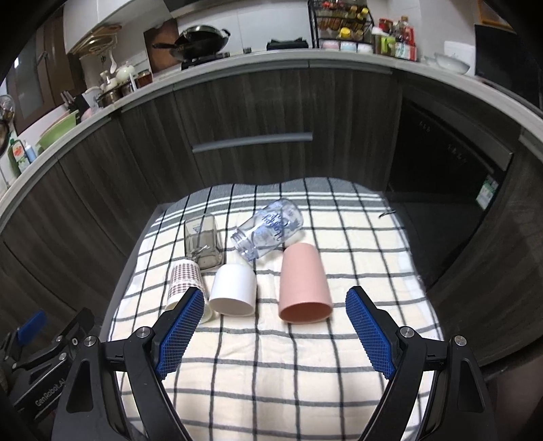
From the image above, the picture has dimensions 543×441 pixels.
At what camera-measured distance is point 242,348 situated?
27.0cm

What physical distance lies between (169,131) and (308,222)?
87.8 centimetres

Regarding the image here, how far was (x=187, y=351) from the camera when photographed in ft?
0.879

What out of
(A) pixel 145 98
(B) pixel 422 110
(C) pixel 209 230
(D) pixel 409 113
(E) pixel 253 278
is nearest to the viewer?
(E) pixel 253 278

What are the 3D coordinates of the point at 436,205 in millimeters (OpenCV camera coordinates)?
(558, -96, 556)

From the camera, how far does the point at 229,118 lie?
82.3 cm

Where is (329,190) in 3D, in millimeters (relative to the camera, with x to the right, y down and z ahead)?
(133, -104, 489)

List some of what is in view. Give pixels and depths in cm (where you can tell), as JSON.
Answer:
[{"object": "pink cup", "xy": [303, 283], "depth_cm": 26.2}, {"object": "smoky square glass", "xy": [201, 239]}, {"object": "patterned paper cup", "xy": [185, 279], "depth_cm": 29.2}, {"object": "checked cloth", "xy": [271, 373], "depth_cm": 24.2}, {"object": "spice rack", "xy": [339, 24]}, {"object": "clear printed bottle", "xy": [269, 229]}]

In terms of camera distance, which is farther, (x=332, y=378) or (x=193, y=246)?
(x=193, y=246)

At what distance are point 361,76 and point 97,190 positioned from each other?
4.184 feet

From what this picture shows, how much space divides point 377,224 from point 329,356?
28.0 centimetres

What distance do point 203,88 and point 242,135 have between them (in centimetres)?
29.5

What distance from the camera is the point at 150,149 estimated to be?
92.4 cm

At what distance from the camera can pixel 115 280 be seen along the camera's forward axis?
82.3 centimetres

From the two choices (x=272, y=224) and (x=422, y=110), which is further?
(x=422, y=110)

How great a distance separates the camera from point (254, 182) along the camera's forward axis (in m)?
1.088

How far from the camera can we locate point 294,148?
0.925m

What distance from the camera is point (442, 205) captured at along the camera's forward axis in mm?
520
